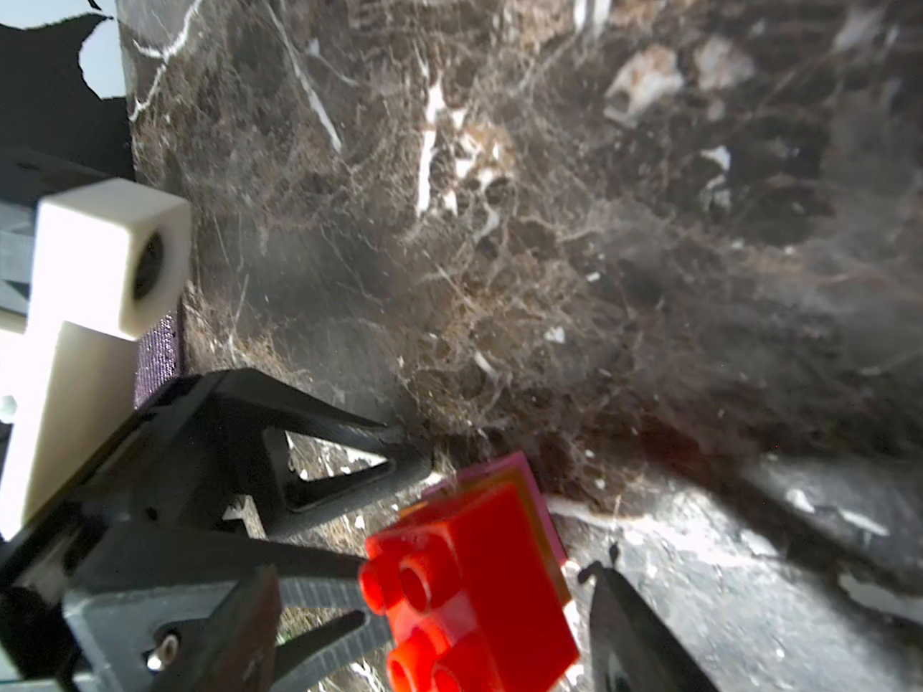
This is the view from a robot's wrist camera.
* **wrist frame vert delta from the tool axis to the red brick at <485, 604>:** Down 1.3 centimetres.
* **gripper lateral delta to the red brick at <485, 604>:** Right 1.2 centimetres.
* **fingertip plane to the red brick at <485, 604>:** 0.5 centimetres.
